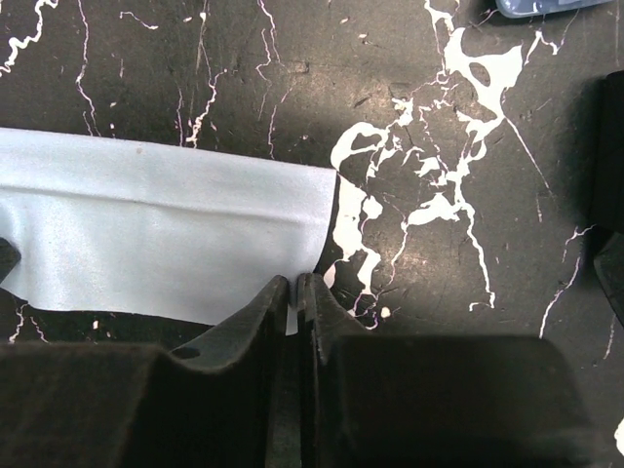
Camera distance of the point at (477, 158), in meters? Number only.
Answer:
0.139
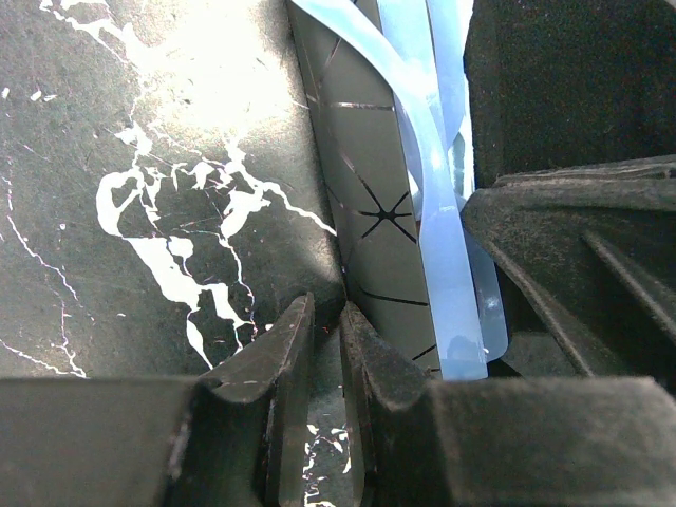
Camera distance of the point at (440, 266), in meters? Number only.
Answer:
0.121
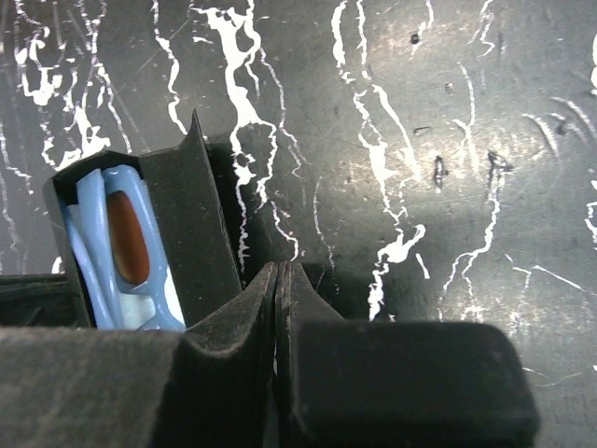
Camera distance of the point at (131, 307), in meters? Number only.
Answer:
0.177
